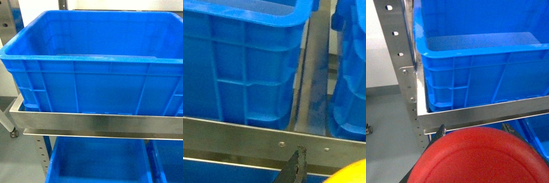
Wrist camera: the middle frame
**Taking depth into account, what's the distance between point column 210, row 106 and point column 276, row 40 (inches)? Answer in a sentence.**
They're about 5 inches apart.

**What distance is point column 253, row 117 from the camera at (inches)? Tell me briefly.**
12 inches, roughly.

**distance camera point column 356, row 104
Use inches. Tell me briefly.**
11 inches, roughly.

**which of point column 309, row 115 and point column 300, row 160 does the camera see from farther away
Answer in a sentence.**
Point column 309, row 115 is further away.

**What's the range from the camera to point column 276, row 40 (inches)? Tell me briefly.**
9 inches from the camera.

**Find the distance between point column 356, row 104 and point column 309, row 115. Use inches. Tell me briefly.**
3 inches

